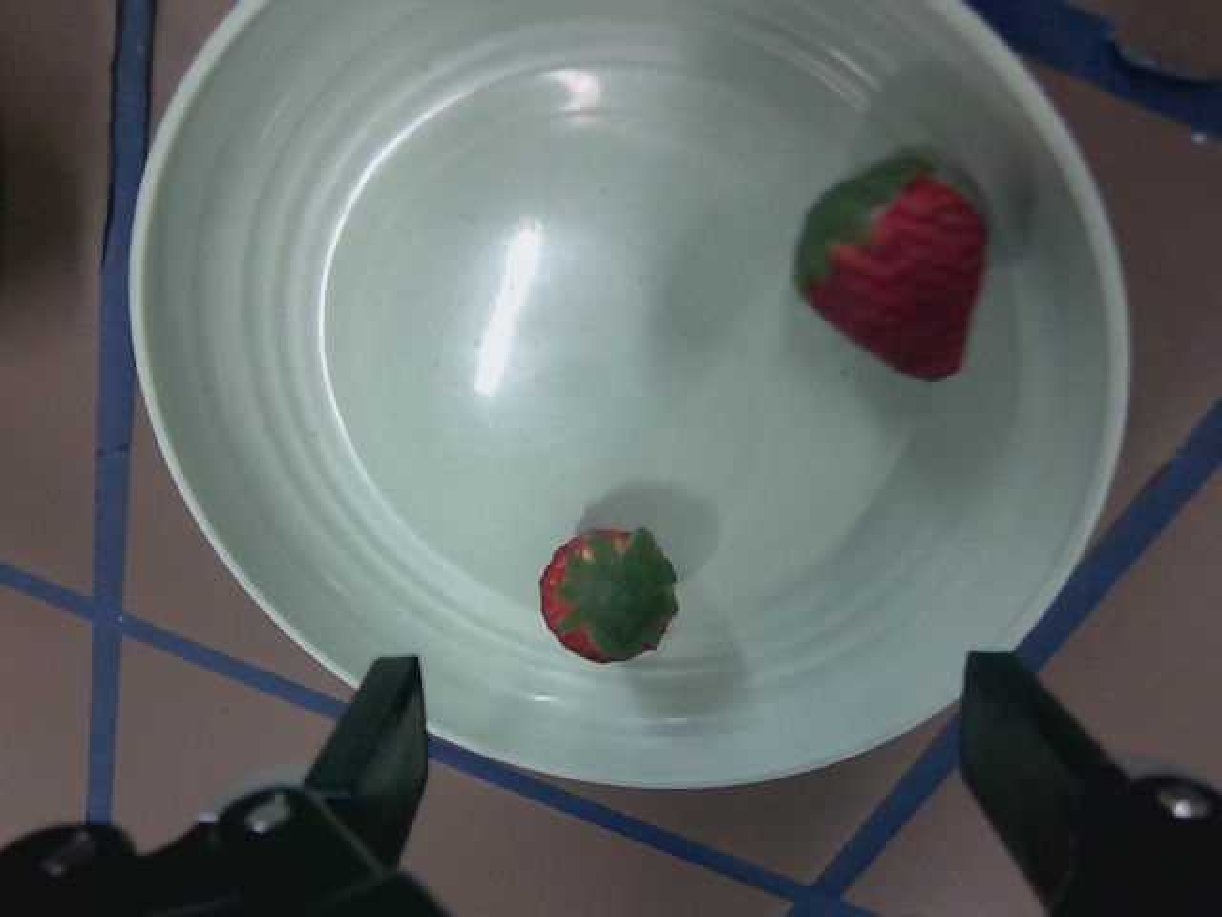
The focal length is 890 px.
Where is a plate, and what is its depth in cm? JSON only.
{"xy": [468, 314], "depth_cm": 19.2}
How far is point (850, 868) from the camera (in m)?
0.267
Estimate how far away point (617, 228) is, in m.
0.177
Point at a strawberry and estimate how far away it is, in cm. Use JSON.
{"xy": [608, 581], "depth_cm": 19.5}
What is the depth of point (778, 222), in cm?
17.0
